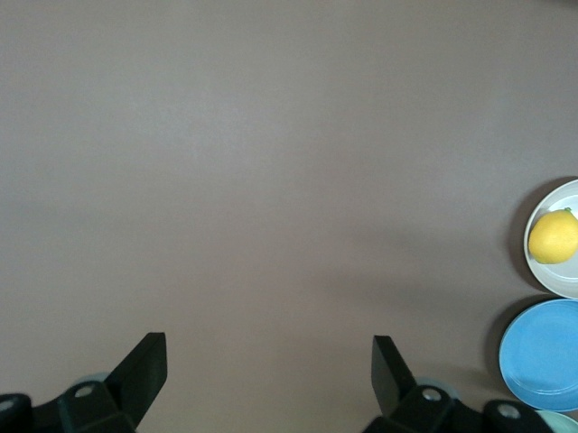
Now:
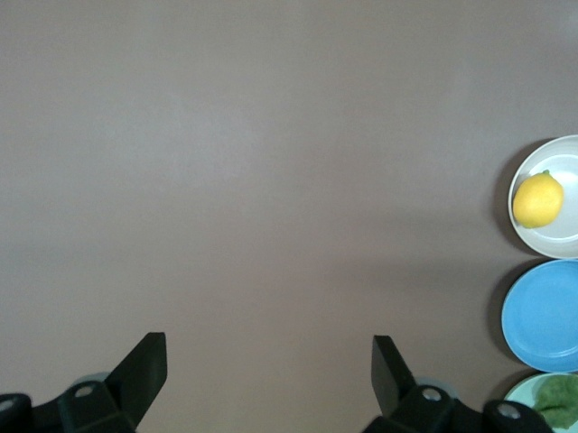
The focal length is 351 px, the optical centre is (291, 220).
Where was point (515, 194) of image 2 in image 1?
[533, 227]
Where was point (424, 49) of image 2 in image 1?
[465, 68]
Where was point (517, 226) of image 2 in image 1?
[530, 260]
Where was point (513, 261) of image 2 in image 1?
[520, 293]
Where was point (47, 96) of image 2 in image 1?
[73, 58]
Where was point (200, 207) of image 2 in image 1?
[214, 194]
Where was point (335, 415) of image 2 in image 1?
[318, 423]
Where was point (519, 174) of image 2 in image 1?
[540, 208]
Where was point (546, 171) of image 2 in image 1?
[568, 209]
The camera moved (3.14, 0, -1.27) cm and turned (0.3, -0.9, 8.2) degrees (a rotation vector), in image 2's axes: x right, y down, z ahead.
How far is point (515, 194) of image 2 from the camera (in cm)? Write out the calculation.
In image 1: (533, 227)
Lens distortion: small
Without the rotation = (533, 227) rotated by (-0.3, 0.9, -8.2) degrees = (540, 194)
Disparity in x = 540 - 515 = 25 px
Pixels from centre = 540 - 291 = 249 px
Depth = (focal length × move right - pixels from centre × move ahead) / disparity = (351 × 3.14 - 249 × (-1.27)) / 25 = (1102.14 - (-316.23)) / 25 = 1418.37 / 25 = 56.7 cm
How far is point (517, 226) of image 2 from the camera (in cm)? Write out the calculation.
In image 1: (530, 260)
Lens distortion: small
Without the rotation = (530, 260) rotated by (-0.3, 0.9, -8.2) degrees = (542, 227)
Disparity in x = 542 - 517 = 25 px
Pixels from centre = 542 - 291 = 251 px
Depth = (focal length × move right - pixels from centre × move ahead) / disparity = (351 × 3.14 - 251 × (-1.27)) / 25 = (1102.14 - (-318.77)) / 25 = 1420.91 / 25 = 56.8 cm
